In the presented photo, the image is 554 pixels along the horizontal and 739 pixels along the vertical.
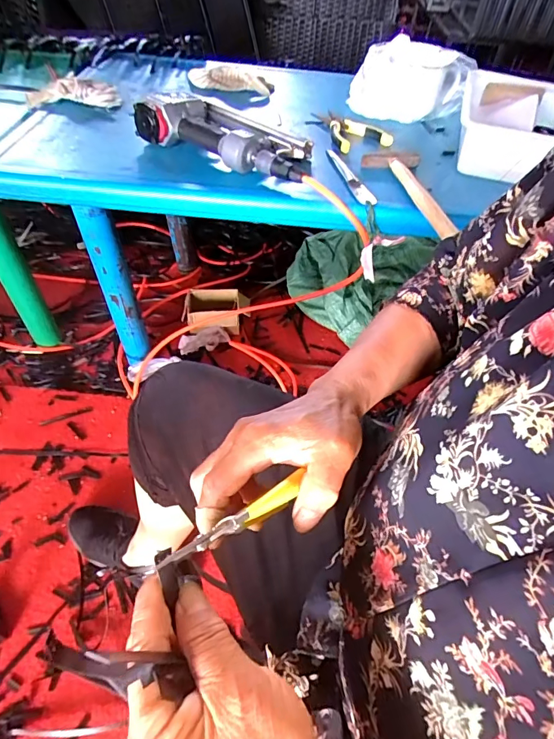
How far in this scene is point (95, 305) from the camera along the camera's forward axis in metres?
1.203

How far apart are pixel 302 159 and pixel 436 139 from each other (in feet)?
0.939

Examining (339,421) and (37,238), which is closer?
(339,421)

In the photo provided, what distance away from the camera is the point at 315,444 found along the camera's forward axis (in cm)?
24.4

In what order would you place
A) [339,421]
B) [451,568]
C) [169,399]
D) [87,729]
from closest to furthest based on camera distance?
1. [451,568]
2. [339,421]
3. [169,399]
4. [87,729]

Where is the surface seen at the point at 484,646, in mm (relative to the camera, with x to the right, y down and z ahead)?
(84, 112, 172)

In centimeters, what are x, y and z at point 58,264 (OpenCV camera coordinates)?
(-69.9, -33.7, 136.4)

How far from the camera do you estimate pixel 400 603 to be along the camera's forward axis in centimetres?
21.7

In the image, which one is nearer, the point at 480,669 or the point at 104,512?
the point at 480,669

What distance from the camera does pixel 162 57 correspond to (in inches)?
39.21

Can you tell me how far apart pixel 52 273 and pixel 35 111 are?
2.018 feet

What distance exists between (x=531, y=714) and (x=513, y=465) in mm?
87

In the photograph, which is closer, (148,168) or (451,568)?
(451,568)

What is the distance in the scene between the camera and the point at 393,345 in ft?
1.062

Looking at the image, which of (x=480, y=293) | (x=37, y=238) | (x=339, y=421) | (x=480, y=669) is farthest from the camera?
(x=37, y=238)

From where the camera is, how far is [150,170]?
0.657 meters

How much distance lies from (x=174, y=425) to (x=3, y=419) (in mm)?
701

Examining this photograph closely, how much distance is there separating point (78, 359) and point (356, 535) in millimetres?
963

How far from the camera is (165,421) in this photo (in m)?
0.430

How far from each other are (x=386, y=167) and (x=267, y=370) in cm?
52.4

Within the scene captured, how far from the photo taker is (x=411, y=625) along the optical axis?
20.7 centimetres

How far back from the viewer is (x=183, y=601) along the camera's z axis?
0.660 ft

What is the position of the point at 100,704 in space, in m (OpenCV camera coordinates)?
(-0.256, 0.487, 0.618)
